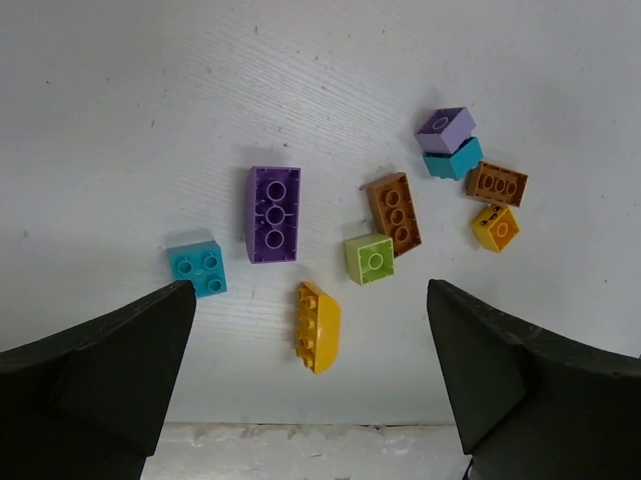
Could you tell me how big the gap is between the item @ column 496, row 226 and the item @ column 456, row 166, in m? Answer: 0.06
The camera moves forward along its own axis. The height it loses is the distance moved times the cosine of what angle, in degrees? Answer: 29
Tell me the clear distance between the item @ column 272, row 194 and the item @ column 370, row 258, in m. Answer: 0.05
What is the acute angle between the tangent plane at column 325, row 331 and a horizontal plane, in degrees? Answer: 2
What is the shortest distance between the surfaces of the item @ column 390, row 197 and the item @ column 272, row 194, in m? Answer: 0.06
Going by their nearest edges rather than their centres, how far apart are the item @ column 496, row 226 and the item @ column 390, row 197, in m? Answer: 0.06
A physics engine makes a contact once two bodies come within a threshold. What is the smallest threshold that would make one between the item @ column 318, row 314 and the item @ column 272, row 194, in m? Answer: 0.03
